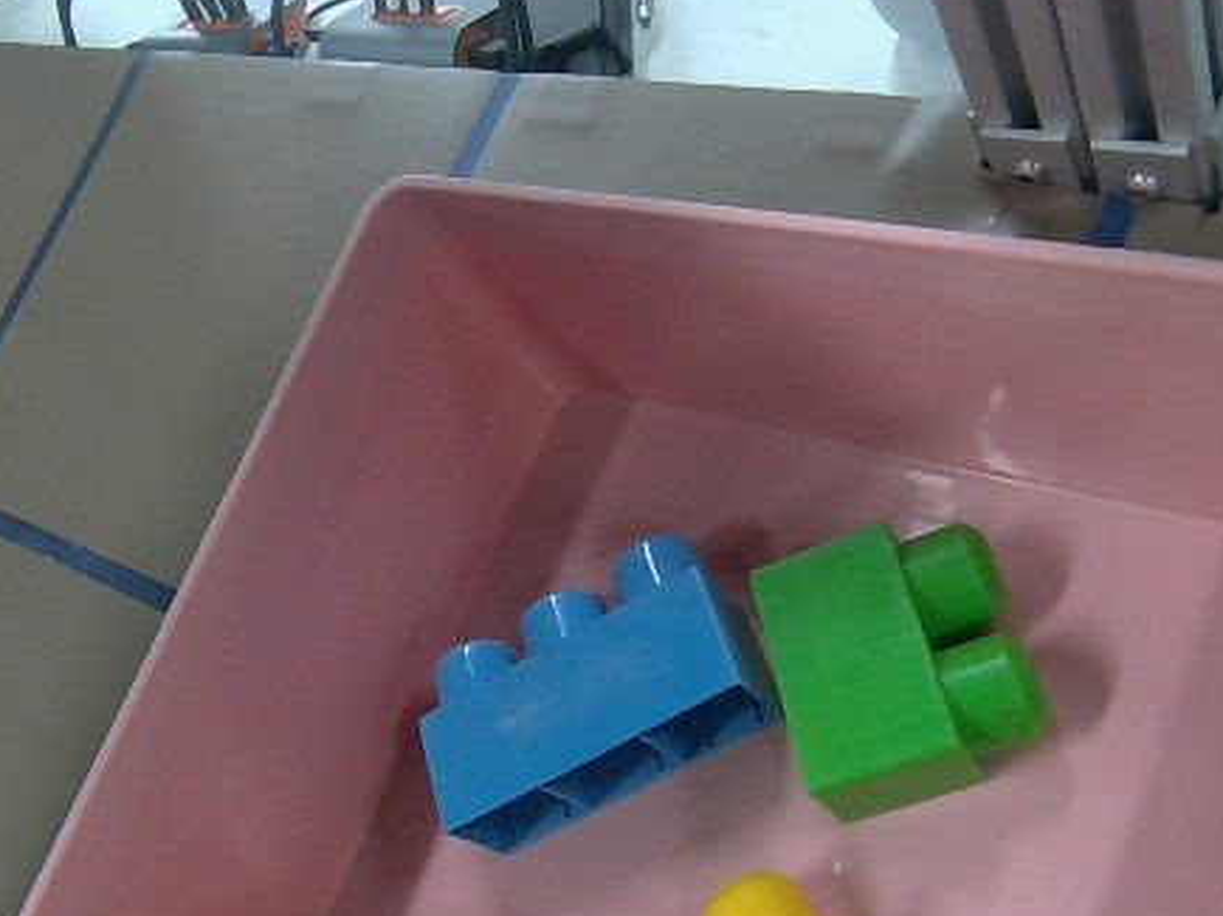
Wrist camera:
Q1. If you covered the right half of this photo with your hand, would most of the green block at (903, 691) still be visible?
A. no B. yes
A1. A.

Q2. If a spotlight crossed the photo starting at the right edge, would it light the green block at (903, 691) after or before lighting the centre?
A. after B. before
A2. B.

